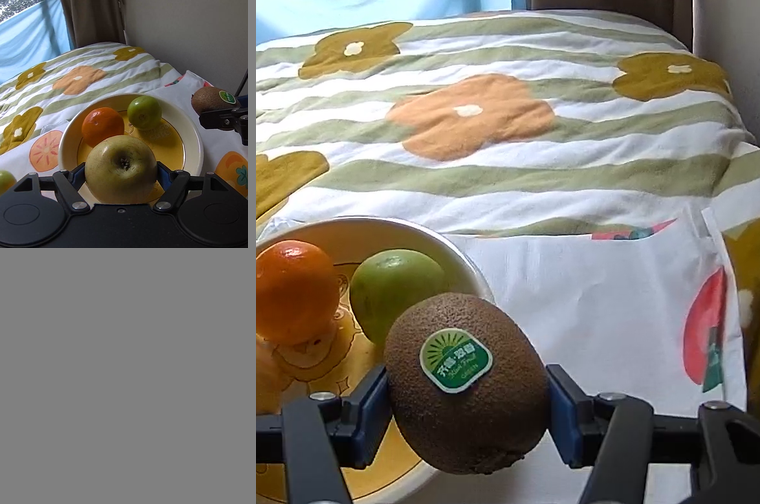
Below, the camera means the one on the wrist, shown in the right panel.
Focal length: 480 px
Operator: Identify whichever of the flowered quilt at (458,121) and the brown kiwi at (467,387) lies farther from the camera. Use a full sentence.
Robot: As for the flowered quilt at (458,121) and the brown kiwi at (467,387), the farther away is the flowered quilt.
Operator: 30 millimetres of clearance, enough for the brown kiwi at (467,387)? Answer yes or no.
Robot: no
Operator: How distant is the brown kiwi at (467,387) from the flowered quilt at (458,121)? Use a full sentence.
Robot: Measured point to point, the flowered quilt at (458,121) and the brown kiwi at (467,387) are 28.5 inches apart.
